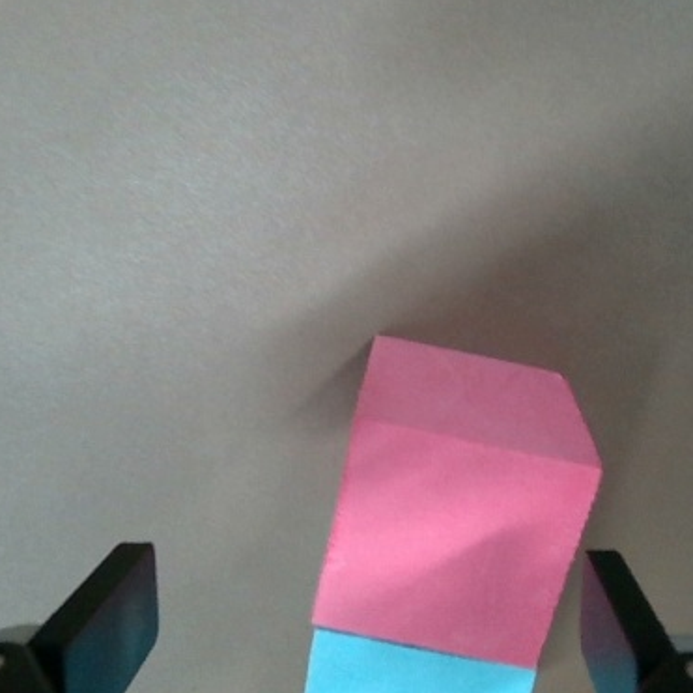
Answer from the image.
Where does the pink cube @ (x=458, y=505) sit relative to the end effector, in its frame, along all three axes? right: 2.1 cm, up: 1.6 cm, forward: 1.1 cm
